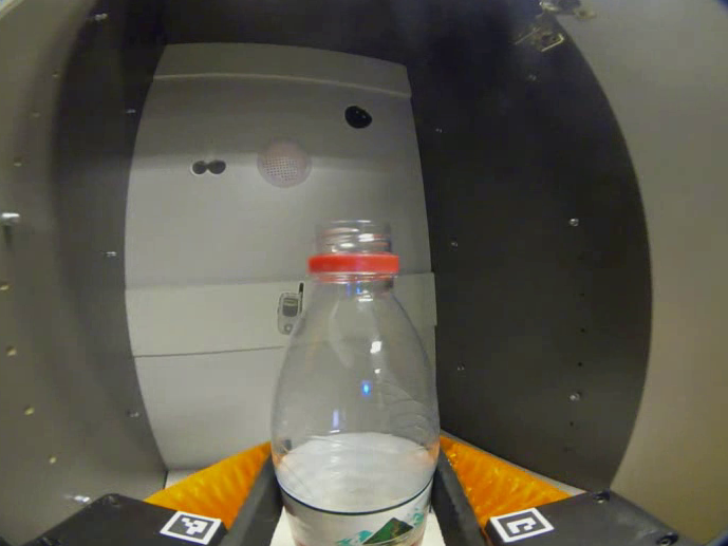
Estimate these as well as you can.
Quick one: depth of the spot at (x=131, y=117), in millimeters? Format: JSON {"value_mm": 259}
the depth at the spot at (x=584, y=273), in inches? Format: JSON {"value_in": 9.2}
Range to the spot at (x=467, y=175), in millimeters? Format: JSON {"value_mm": 360}
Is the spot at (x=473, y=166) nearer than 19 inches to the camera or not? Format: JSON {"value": true}
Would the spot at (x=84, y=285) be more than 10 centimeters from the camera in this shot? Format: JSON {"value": true}
